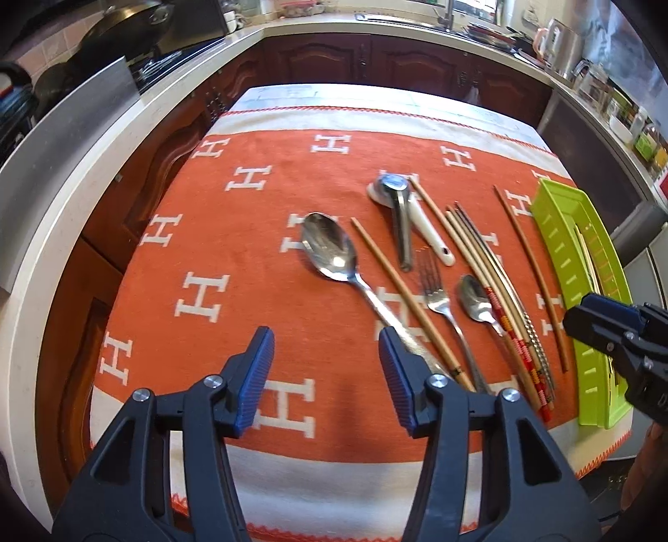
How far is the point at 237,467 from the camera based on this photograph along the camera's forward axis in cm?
13.6

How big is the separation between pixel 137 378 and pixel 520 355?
1.114 ft

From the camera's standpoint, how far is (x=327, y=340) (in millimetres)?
188

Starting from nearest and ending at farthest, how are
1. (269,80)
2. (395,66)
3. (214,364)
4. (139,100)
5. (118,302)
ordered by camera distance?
(214,364) < (118,302) < (139,100) < (395,66) < (269,80)

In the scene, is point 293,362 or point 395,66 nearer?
point 293,362

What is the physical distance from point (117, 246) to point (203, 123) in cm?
31.4

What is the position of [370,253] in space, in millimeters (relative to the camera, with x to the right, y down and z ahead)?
(39, -8, 226)

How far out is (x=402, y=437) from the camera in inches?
5.83

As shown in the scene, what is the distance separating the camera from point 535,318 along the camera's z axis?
0.186m

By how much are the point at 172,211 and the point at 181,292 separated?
0.371 feet

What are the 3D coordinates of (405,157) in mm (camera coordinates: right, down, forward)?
(98, -133, 296)

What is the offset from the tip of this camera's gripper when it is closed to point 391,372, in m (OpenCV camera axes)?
(0.026, 0.010, -0.036)

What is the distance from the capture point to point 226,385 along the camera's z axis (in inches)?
2.94

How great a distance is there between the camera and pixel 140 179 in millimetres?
287

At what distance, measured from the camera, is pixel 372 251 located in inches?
8.93

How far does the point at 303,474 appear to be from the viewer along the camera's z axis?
13.6 centimetres

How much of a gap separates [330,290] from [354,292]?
0.063 ft

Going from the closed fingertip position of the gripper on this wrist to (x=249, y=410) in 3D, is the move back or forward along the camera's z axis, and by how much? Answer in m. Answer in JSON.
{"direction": "back", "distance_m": 0.056}

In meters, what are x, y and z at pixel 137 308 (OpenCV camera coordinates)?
(-0.187, 0.045, 0.200)

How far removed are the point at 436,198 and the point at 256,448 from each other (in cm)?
29.3

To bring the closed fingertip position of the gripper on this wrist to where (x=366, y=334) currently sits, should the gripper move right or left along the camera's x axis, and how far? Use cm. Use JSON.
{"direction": "right", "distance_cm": 3.0}

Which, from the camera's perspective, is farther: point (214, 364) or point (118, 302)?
point (118, 302)

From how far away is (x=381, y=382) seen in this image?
6.73 inches

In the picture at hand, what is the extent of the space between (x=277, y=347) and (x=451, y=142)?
354mm

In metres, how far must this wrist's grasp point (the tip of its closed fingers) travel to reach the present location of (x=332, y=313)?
0.069

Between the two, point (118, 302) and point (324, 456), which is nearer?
point (324, 456)

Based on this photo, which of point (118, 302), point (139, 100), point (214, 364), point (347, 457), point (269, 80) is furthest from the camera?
point (269, 80)
